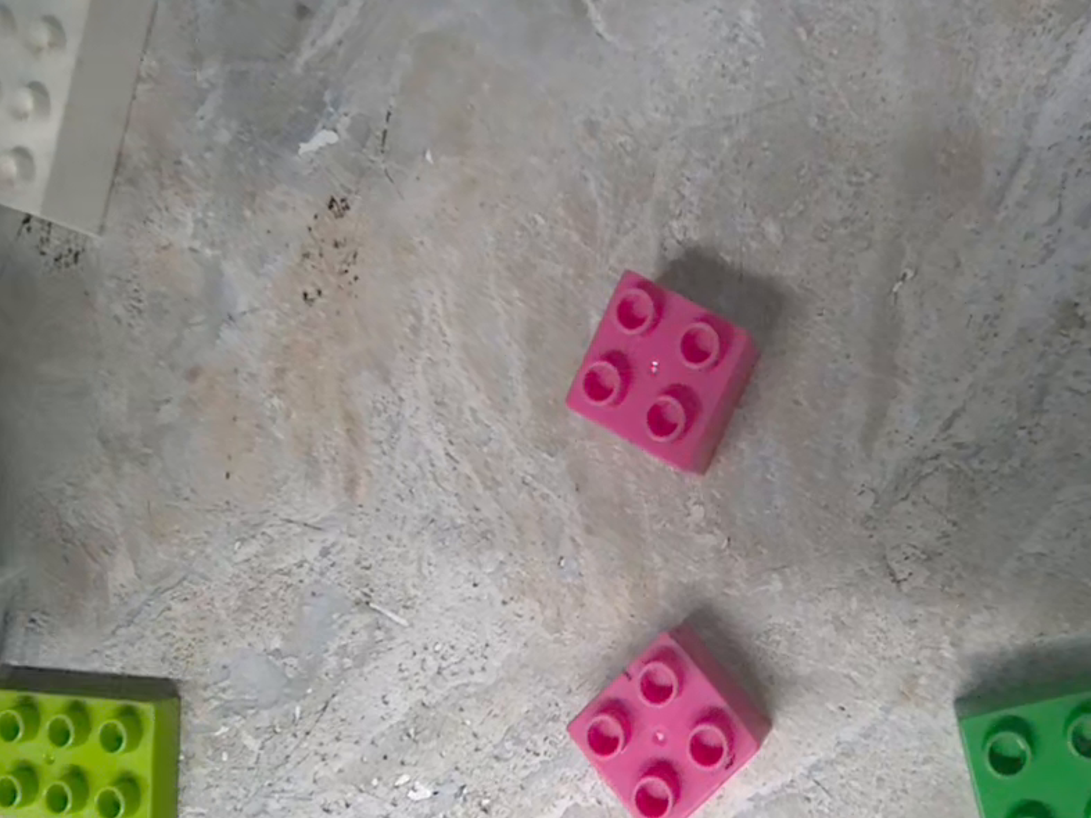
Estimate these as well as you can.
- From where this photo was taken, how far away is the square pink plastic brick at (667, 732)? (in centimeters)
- About 20.3 centimeters.
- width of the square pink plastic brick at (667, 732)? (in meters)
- Around 0.034 meters across.
